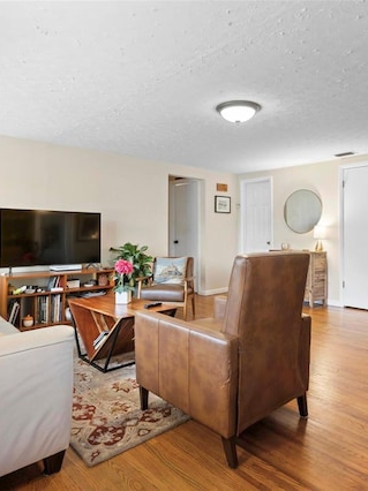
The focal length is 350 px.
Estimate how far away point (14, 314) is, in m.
3.775
